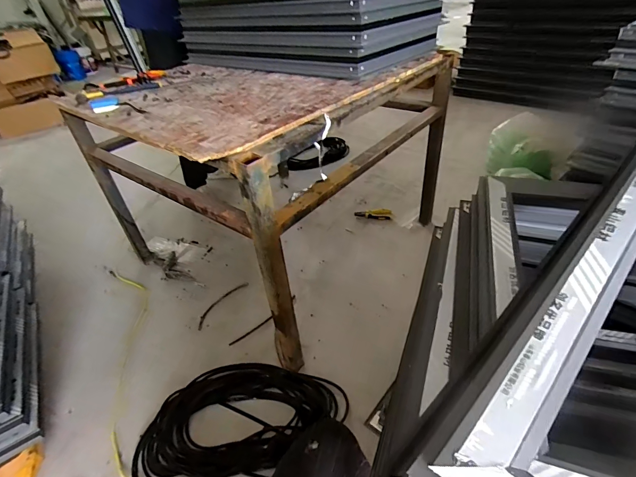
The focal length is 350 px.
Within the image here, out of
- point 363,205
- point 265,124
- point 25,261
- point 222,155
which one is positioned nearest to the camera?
point 222,155

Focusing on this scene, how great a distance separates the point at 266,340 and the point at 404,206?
975 millimetres

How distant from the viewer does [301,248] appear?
1.608 m

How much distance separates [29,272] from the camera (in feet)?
4.133

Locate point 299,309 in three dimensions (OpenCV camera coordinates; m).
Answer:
(-0.068, 0.266, 1.307)

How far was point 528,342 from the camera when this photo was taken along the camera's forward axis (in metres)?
0.255

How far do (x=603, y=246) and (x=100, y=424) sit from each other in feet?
4.162

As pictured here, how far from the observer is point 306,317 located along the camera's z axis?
127.4 cm

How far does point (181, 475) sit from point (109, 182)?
103.0 centimetres

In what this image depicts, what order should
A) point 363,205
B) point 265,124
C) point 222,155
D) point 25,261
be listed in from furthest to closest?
point 363,205
point 25,261
point 265,124
point 222,155

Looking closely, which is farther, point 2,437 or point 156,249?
point 156,249

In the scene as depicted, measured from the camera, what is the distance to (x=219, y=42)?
1333mm

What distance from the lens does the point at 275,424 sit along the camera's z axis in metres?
0.969

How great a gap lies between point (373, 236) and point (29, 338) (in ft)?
4.260

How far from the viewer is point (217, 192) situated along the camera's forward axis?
6.155 feet

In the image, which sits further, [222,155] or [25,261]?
[25,261]

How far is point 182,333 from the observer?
4.159 ft

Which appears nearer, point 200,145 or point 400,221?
point 200,145

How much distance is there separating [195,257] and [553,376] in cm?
152.7

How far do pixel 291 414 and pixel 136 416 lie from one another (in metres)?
0.459

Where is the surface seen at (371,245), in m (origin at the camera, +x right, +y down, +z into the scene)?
(0.241, 0.032, 1.557)

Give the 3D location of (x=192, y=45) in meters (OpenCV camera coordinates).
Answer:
(-0.511, -0.788, 1.418)

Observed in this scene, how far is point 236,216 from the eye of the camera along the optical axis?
833 mm
